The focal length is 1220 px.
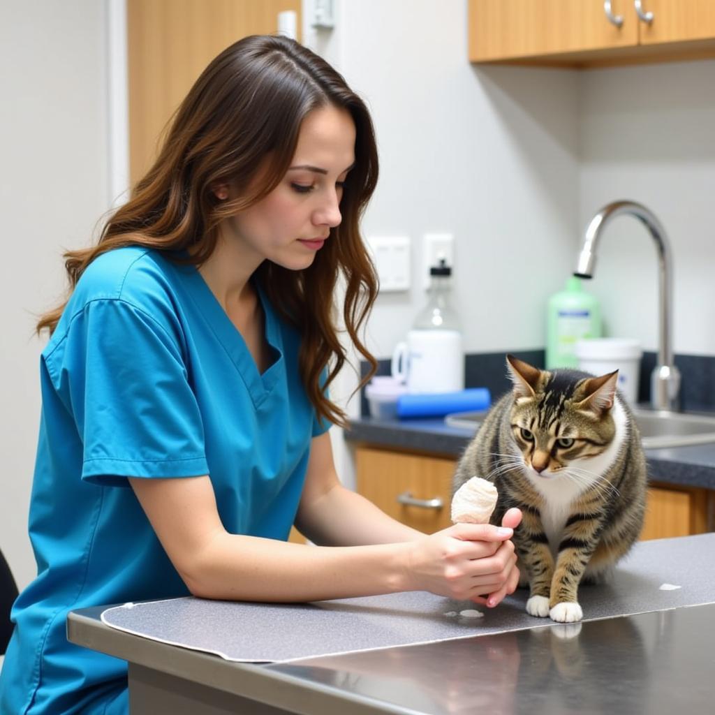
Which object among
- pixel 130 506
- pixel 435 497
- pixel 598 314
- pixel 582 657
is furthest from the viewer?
pixel 598 314

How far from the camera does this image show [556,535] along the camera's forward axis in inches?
51.0

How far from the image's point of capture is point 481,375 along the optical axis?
289cm

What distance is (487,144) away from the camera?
286 cm

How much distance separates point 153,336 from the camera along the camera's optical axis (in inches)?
51.9

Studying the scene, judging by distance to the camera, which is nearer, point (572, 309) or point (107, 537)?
point (107, 537)

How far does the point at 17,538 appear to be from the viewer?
9.91 feet

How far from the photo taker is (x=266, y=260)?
163 centimetres

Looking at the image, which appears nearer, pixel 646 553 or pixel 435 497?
pixel 646 553

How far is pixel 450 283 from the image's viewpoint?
2.81 m

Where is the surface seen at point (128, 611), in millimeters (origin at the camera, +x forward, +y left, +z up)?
(1229, 230, -255)

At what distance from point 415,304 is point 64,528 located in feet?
4.83

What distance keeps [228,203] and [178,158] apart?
0.09 meters

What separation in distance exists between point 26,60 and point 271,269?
1.66 meters

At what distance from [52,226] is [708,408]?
1.64 meters

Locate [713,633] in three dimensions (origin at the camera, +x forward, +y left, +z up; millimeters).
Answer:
(1175, -342, -265)

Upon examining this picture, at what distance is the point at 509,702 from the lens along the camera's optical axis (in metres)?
0.96

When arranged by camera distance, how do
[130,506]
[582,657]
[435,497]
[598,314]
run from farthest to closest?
[598,314]
[435,497]
[130,506]
[582,657]

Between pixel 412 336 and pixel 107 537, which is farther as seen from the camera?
pixel 412 336

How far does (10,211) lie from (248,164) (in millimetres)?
1747

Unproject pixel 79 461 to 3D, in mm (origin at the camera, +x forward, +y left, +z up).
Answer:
(1414, 321, -120)

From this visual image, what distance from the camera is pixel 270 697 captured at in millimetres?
1020

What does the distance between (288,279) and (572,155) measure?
5.25 feet
